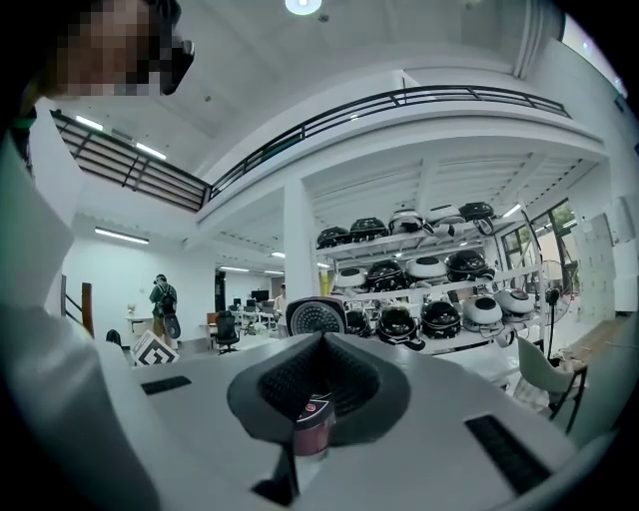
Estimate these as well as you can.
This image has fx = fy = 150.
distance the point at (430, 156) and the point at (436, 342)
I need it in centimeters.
181.0 centimeters
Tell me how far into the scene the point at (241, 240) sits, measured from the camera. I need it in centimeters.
353.2 centimeters
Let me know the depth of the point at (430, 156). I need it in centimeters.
123.1 centimeters
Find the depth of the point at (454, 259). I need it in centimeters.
100.8 centimeters
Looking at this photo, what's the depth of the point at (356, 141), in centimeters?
123.8 centimeters
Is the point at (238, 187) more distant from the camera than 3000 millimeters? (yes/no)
No
